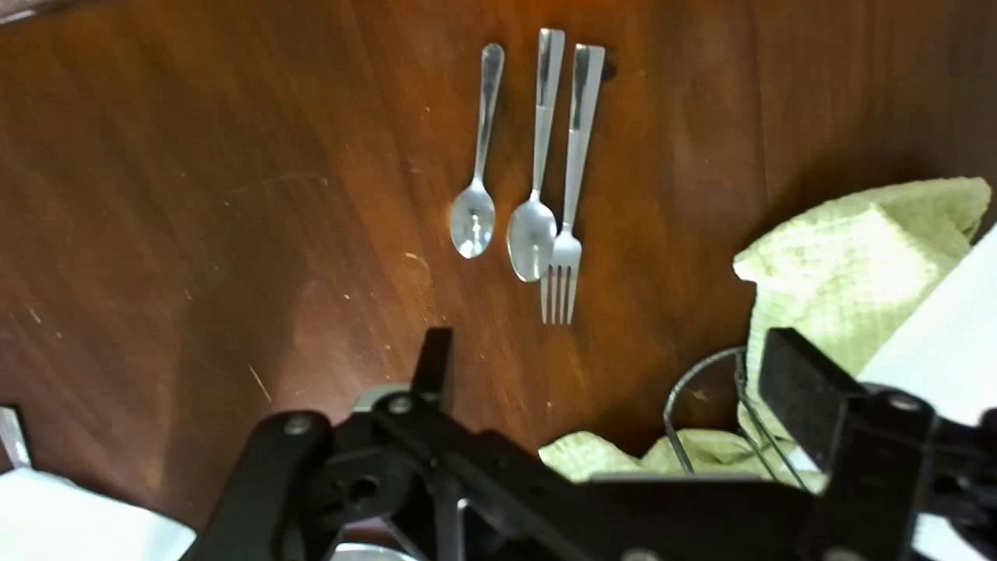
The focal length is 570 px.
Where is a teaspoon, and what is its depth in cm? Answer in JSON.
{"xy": [472, 222], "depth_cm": 40.2}
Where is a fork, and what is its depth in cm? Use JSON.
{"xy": [575, 175], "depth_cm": 38.9}
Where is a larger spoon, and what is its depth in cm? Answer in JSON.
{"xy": [533, 238], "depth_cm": 40.4}
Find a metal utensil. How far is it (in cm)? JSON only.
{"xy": [12, 437], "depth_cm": 45.1}
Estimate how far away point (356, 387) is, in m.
0.455
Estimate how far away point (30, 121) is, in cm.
35.8
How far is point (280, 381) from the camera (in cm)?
44.8
